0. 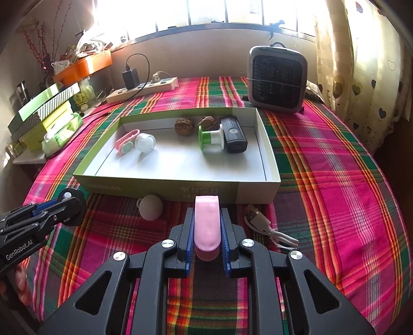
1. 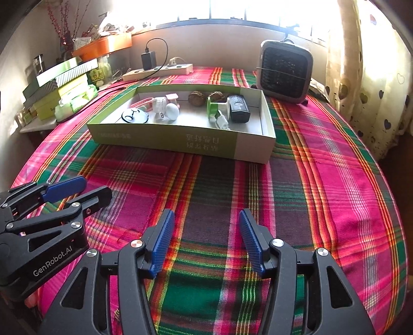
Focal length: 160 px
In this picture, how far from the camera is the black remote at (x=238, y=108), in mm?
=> About 201 mm
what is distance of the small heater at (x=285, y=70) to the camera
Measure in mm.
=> About 234 mm
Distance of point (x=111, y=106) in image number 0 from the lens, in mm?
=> About 412 mm
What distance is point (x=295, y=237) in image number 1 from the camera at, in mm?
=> About 108 mm
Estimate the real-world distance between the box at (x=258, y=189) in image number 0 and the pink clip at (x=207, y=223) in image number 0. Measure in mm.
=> About 57 mm
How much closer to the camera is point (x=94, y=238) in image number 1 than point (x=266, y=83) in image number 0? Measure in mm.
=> 135 mm
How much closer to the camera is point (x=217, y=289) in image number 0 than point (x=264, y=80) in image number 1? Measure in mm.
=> 171 mm
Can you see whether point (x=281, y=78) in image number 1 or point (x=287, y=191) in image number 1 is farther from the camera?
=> Point (x=281, y=78) in image number 1
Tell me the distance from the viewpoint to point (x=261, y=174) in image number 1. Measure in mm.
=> About 154 mm
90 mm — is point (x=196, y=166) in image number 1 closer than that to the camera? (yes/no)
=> No
